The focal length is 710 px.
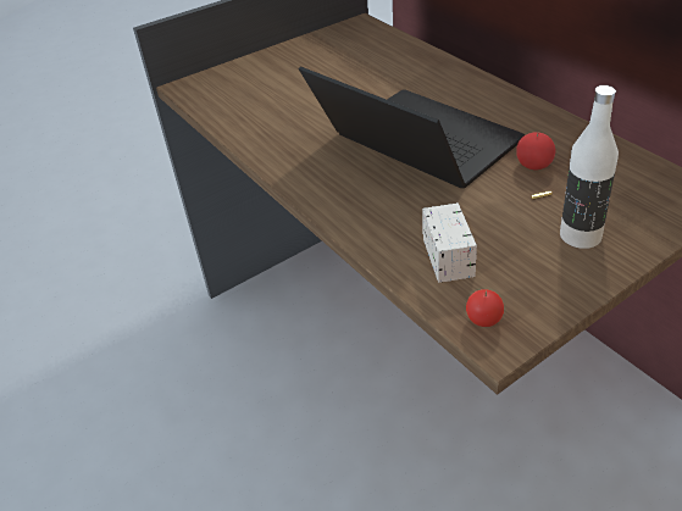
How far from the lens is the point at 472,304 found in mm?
1117

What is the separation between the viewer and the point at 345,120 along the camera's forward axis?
150.2 centimetres

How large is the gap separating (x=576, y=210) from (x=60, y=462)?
58.97 inches

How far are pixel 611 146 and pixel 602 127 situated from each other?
4.0 centimetres

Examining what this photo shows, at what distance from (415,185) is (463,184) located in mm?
99

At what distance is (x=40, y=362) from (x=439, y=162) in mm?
1469

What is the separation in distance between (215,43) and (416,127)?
2.657 ft

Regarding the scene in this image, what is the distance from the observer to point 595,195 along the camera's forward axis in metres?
1.178

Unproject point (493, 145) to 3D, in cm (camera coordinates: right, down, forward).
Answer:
(33.0, -23.7, 150.3)

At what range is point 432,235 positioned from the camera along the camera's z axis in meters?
1.210

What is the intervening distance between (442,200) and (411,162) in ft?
0.415

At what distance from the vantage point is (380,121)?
1389 millimetres

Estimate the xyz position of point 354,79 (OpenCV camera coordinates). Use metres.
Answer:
(0.035, -0.451, 1.796)

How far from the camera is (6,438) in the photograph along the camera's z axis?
79.64 inches

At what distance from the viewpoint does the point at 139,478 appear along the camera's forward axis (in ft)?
6.201

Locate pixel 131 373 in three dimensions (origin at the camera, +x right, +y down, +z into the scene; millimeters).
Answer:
(-615, 346, 2152)

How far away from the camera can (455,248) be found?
1179 millimetres

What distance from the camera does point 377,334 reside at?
7.140 ft
